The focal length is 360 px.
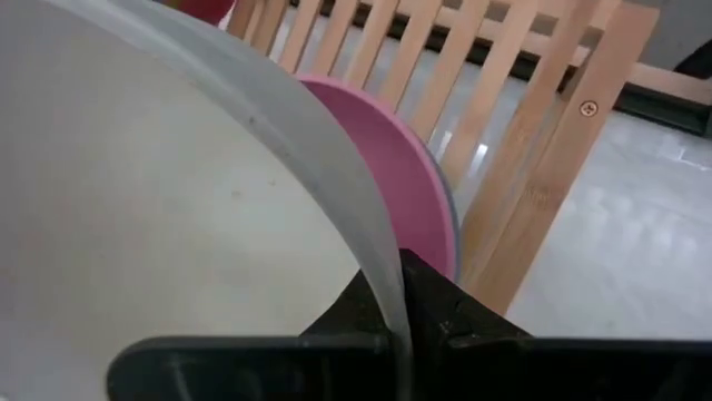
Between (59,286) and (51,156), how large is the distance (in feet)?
0.17

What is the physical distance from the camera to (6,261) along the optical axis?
0.428 ft

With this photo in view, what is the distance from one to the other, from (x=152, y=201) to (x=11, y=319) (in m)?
0.07

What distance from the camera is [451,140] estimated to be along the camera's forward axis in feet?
0.70

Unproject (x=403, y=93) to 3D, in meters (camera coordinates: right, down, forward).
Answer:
(0.026, -0.069, 0.225)

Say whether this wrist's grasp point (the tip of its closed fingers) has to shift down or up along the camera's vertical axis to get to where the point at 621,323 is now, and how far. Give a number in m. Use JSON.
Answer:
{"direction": "down", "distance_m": 0.092}

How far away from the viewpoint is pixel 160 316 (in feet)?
0.48

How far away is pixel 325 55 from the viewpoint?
24.3 cm

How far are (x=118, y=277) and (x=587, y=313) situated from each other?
1.233 ft

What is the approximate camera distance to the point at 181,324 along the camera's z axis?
0.475 feet

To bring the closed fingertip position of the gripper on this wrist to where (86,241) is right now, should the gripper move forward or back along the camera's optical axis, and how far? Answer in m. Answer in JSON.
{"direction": "forward", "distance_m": 0.028}

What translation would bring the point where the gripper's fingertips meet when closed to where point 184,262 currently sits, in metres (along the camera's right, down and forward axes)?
(-0.081, 0.005, 0.033)

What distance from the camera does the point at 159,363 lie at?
3.5 cm

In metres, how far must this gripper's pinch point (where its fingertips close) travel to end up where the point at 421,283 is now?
0.03

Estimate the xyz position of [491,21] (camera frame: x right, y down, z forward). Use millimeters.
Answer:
(76, -106, 208)

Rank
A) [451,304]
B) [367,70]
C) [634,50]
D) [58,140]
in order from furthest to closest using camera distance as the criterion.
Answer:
[367,70] > [634,50] > [58,140] > [451,304]

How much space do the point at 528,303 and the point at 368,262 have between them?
1.118ft

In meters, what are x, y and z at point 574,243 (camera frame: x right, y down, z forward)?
(0.204, 0.038, 0.342)

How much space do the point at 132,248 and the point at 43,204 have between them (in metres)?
0.03

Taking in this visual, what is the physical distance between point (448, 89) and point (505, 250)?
9.8 cm

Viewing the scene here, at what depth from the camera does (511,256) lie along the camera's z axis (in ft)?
0.66

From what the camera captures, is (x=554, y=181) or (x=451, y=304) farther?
(x=554, y=181)

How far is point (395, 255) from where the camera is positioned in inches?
3.52

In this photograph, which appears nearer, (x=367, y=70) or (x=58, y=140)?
(x=58, y=140)

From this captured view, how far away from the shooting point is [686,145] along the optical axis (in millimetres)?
307

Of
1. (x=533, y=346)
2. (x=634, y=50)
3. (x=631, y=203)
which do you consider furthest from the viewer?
(x=631, y=203)

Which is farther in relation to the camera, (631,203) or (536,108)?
(631,203)
